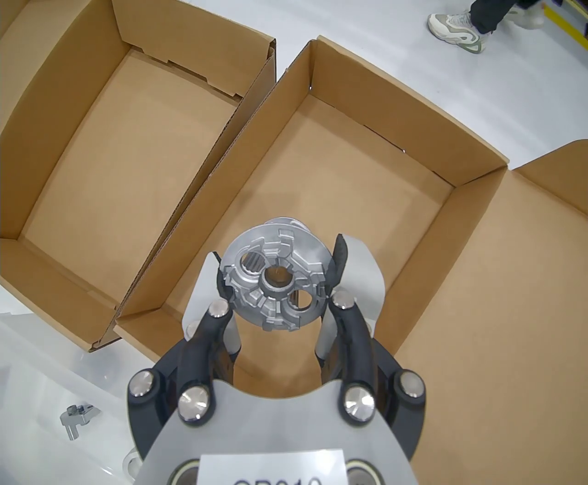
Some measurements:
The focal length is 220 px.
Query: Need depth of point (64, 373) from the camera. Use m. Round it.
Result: 0.26 m
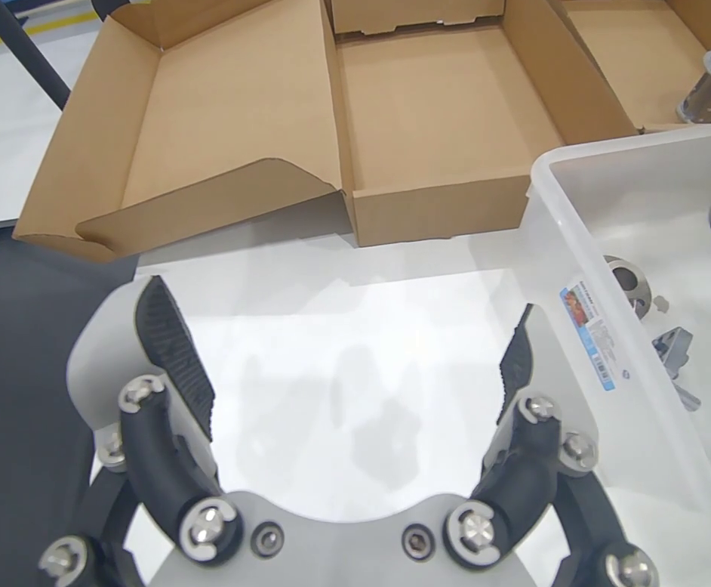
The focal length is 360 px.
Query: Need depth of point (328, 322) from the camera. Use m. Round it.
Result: 0.28 m
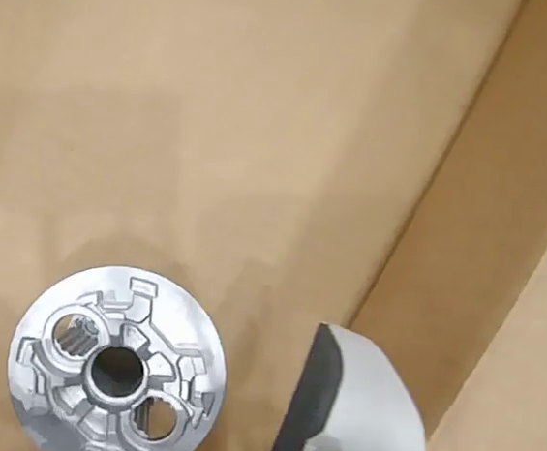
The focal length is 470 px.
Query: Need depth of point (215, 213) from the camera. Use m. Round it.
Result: 0.18 m
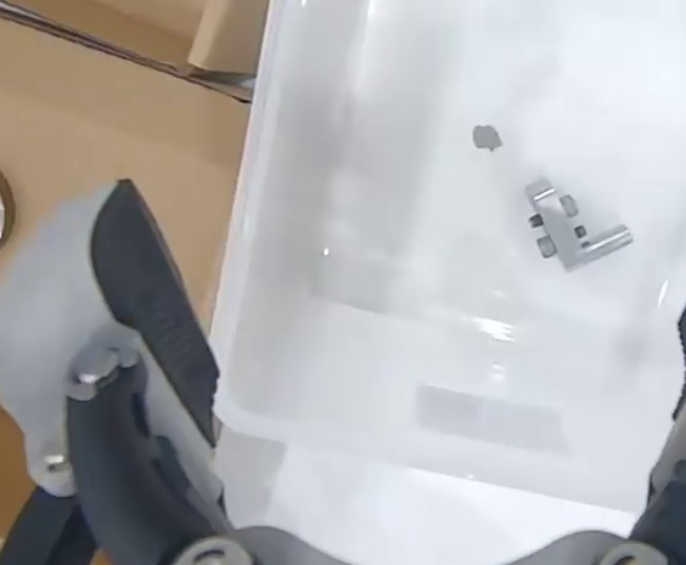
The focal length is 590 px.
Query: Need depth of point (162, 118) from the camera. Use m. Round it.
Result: 0.27 m
